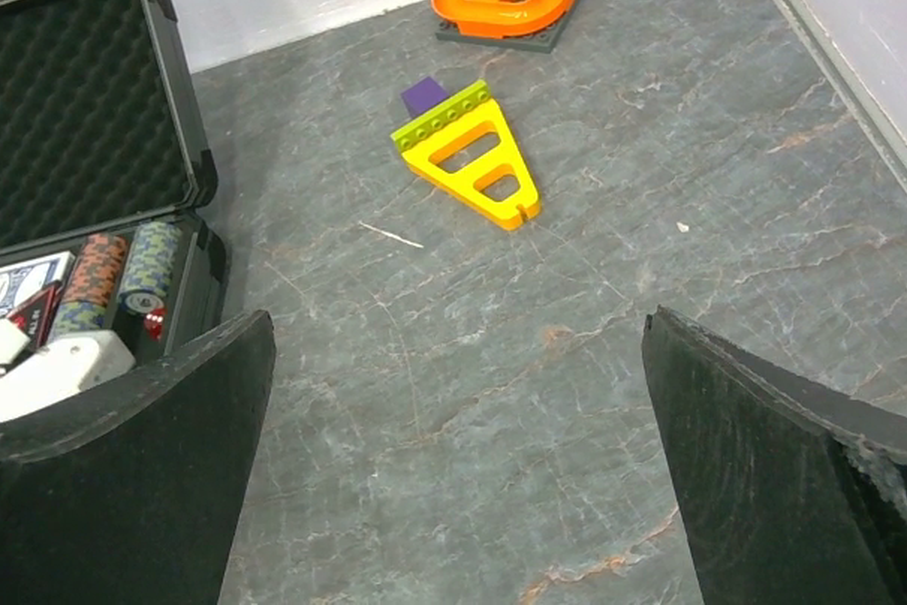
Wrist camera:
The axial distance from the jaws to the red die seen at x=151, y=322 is 0.183 metres.
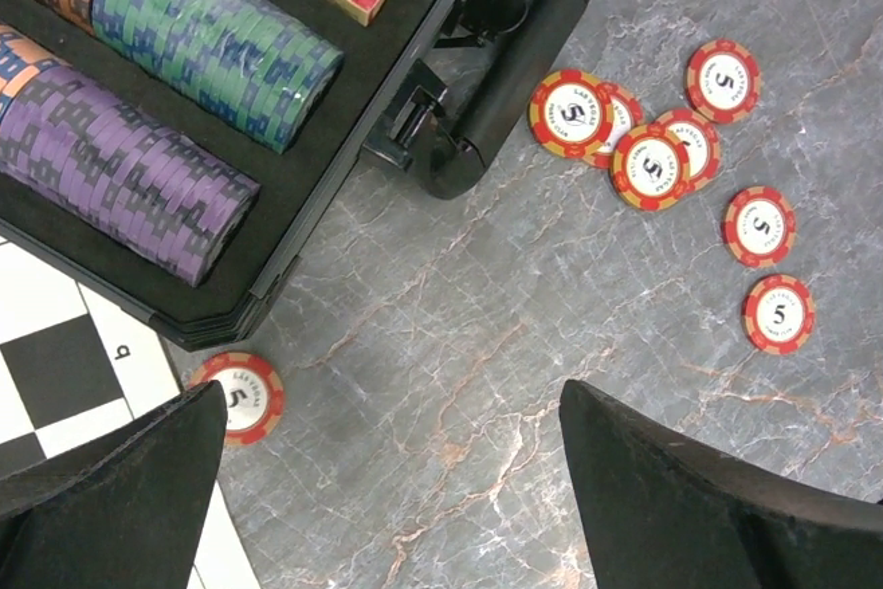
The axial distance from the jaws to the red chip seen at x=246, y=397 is 0.052 metres.
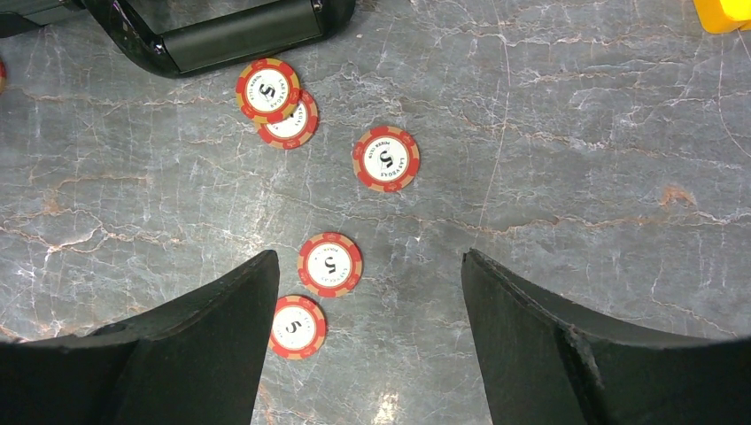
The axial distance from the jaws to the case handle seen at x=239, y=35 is 0.134 metres.
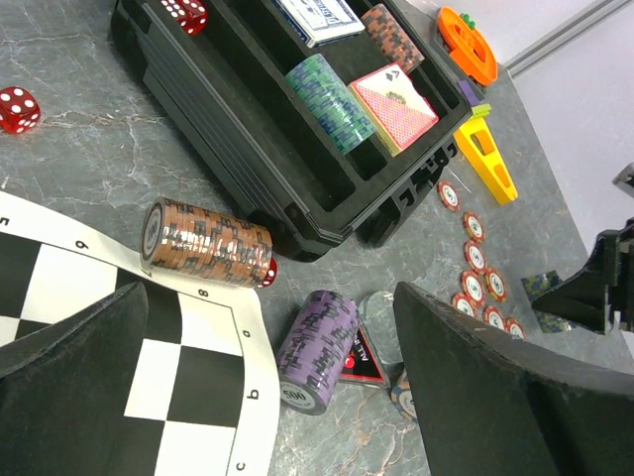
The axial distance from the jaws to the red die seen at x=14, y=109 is 0.109 metres.
